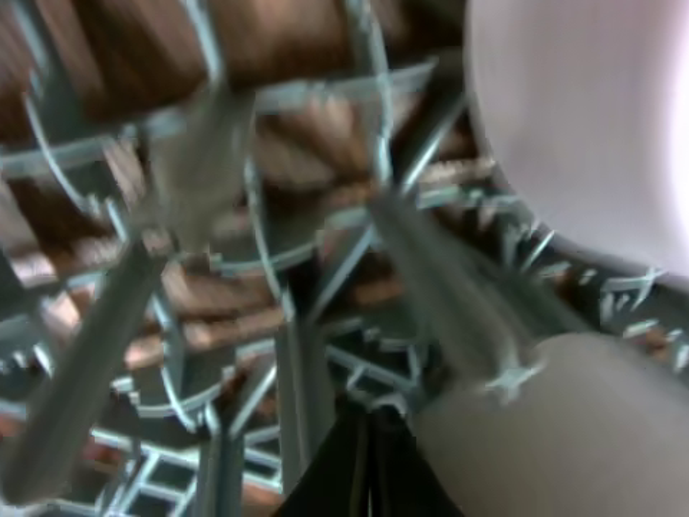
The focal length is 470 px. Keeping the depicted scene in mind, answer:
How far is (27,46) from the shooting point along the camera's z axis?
0.119 metres

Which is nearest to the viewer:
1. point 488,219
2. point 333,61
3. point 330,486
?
point 330,486

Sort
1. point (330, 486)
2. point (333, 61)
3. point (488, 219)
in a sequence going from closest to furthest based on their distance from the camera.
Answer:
point (330, 486) < point (333, 61) < point (488, 219)

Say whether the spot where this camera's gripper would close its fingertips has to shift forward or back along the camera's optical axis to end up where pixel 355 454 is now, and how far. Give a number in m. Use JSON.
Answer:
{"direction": "back", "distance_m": 0.025}

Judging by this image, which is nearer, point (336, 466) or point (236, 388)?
point (336, 466)

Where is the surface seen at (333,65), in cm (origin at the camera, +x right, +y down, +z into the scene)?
(-0.3, -5.5, 13.2)

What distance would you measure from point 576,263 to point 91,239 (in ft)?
0.532

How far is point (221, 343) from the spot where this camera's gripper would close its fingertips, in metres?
0.087

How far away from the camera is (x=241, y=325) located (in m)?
0.165

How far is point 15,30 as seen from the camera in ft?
0.385

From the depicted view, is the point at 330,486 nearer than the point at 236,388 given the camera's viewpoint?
Yes

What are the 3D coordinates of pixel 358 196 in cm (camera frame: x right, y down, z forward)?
(0.4, -2.0, 14.7)

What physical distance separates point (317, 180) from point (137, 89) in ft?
0.180

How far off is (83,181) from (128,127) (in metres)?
0.021

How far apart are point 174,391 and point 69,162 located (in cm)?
8.3

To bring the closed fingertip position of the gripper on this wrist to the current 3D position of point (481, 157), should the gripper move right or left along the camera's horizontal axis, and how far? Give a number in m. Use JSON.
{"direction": "right", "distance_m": 0.039}

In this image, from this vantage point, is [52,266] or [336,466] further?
[52,266]

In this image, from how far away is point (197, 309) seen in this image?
0.158m

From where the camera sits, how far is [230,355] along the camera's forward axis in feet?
0.549

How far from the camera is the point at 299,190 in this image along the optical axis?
0.147m

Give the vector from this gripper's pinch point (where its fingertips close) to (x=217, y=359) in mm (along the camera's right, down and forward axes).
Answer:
(-49, 2, 72)

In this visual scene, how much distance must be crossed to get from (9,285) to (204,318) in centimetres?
5.6

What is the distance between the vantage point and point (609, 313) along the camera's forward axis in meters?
0.178

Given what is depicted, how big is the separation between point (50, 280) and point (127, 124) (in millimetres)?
55

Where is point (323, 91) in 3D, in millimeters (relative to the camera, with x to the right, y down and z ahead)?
(-6, -48, 134)

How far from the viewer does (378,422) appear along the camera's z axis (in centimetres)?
8.2

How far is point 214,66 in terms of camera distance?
0.127m
